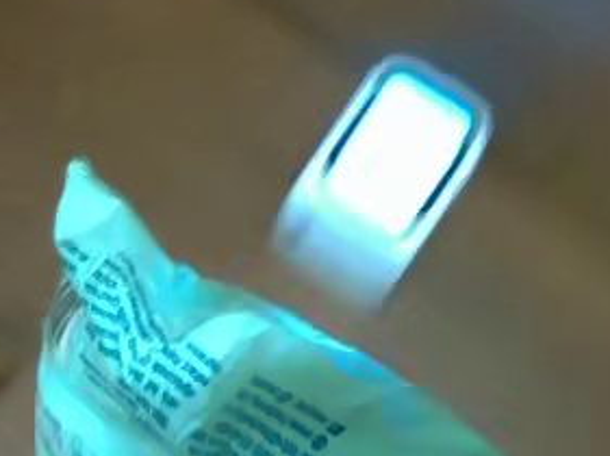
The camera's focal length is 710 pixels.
The estimated width of the white barcode scanner at (x=396, y=157) is 9 cm.
The distance from the teal packet at (x=213, y=409) to the white barcode scanner at (x=396, y=157) is 37 cm.
A ruler laid along the white barcode scanner at (x=396, y=157) would read about 16 cm.
